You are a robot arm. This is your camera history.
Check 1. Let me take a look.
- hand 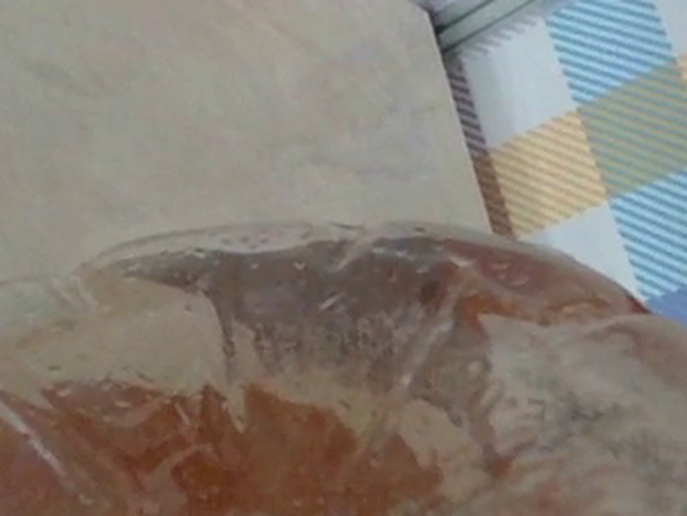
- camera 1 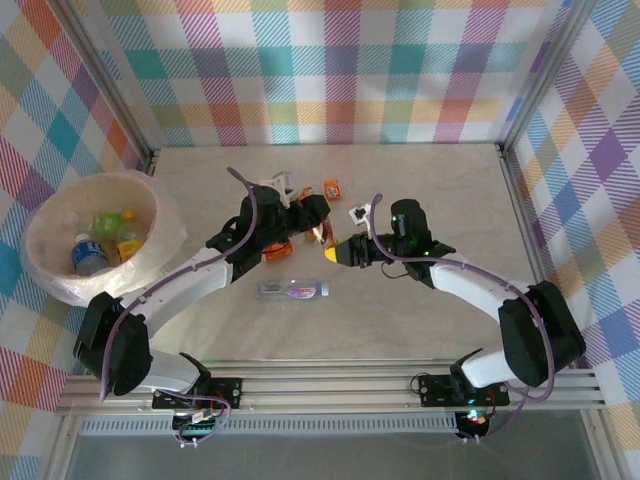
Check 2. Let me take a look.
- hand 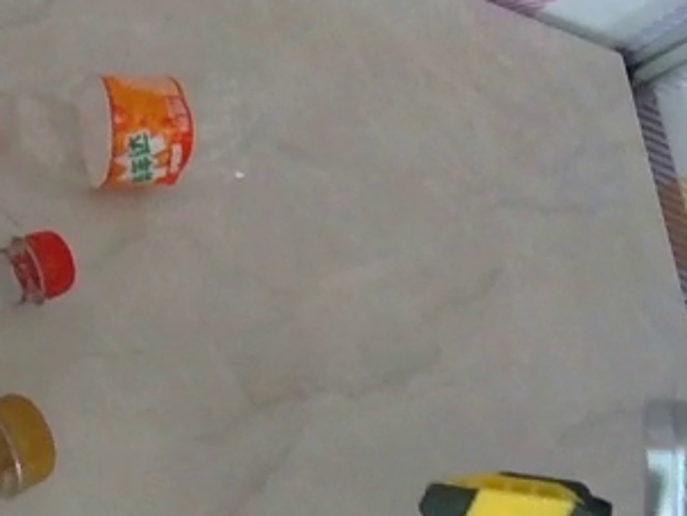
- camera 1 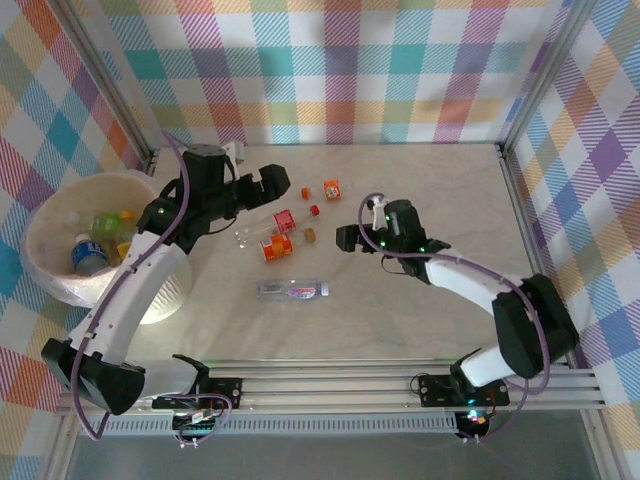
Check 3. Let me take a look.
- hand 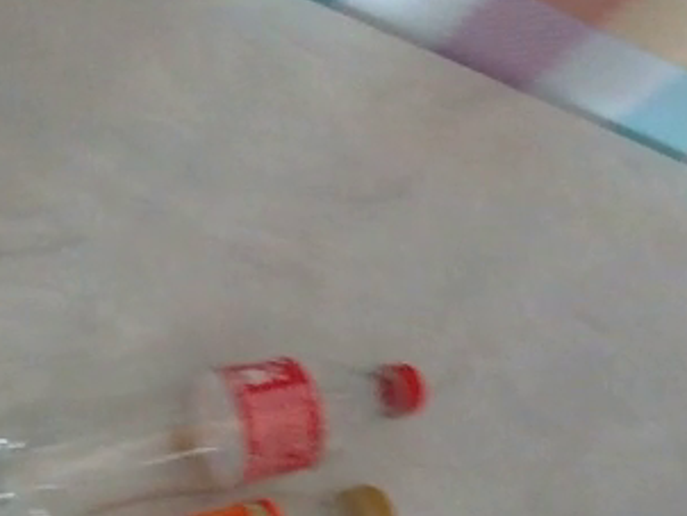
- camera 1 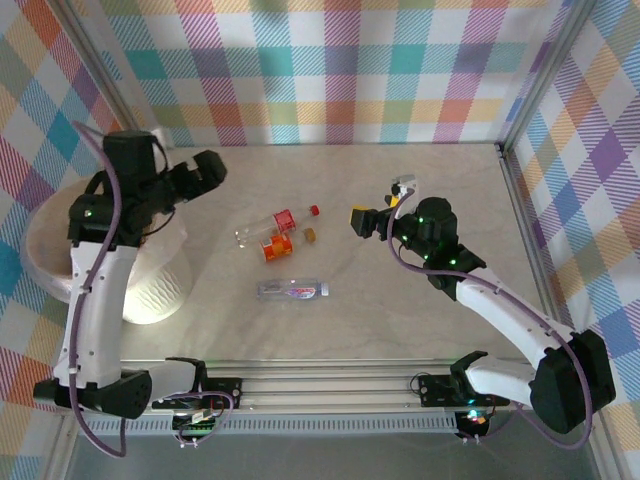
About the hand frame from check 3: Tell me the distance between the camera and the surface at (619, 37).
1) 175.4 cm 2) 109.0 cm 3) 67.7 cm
3
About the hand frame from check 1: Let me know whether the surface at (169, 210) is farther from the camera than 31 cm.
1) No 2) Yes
2
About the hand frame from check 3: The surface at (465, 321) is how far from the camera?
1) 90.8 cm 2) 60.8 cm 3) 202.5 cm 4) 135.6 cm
2
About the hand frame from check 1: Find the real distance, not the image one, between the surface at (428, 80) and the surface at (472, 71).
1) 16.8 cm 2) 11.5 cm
2
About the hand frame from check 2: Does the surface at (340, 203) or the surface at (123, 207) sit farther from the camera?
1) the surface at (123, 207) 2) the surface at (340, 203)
2
